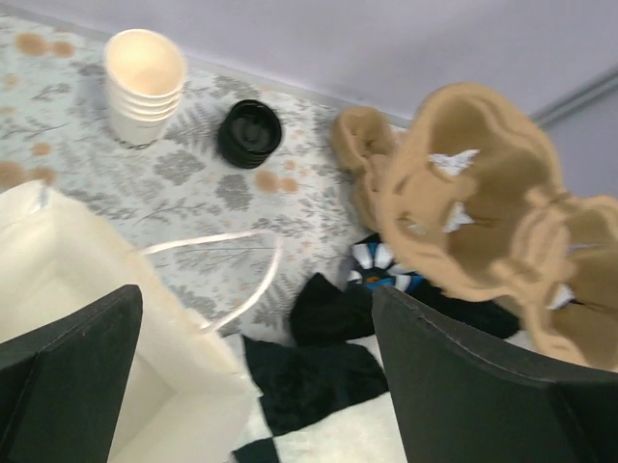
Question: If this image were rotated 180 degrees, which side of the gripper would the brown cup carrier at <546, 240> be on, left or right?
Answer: Left.

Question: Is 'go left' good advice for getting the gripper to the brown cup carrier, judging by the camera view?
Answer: No.

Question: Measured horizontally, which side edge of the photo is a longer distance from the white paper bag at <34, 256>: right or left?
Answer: Right.

